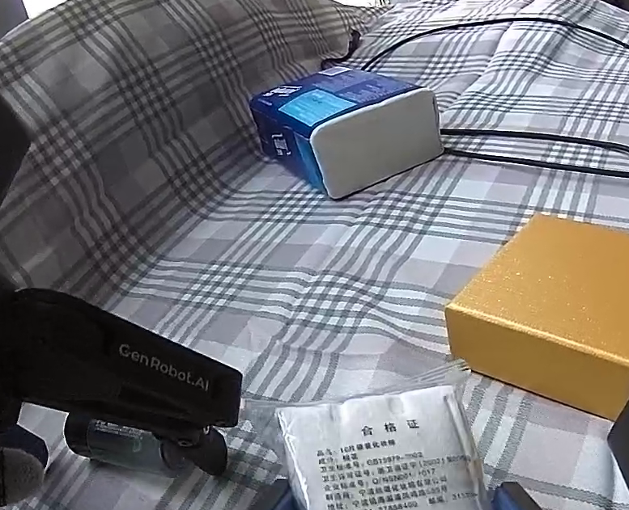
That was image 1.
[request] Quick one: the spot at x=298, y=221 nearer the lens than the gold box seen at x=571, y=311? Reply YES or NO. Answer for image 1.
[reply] NO
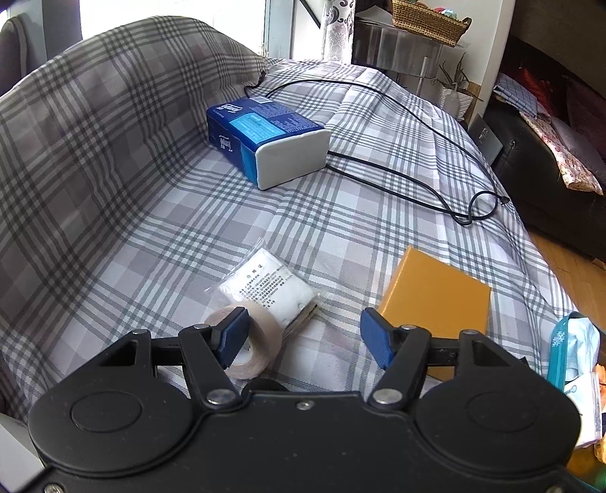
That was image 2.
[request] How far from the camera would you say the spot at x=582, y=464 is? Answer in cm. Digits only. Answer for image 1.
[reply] 19.8
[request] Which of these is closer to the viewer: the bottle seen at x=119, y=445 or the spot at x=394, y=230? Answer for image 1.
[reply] bottle seen at x=119, y=445
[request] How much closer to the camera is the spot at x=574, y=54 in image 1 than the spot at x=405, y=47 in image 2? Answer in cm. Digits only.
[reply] 9.6
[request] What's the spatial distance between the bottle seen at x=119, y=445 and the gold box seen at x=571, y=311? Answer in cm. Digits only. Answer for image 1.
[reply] 20.2
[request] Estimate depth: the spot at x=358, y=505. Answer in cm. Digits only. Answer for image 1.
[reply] 12.1
